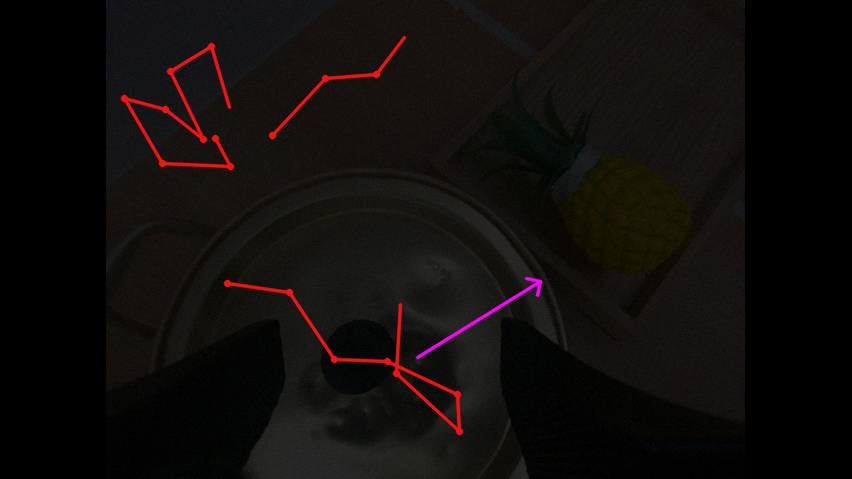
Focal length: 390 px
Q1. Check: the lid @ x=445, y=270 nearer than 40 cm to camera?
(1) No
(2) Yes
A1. 2

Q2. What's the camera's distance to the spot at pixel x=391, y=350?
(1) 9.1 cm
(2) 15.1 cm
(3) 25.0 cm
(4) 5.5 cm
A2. 2

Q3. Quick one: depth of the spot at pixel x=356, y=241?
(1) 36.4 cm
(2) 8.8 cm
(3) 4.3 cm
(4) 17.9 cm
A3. 4

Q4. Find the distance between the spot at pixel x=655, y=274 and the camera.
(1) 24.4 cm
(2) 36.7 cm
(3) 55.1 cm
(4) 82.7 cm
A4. 1

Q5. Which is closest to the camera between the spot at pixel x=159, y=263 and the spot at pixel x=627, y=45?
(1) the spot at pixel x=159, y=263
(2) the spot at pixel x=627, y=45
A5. 1

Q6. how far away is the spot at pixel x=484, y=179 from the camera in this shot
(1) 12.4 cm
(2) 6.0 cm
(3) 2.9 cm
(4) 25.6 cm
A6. 4

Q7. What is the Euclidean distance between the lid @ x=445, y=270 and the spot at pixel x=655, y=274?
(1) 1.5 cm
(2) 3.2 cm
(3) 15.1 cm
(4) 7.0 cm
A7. 3

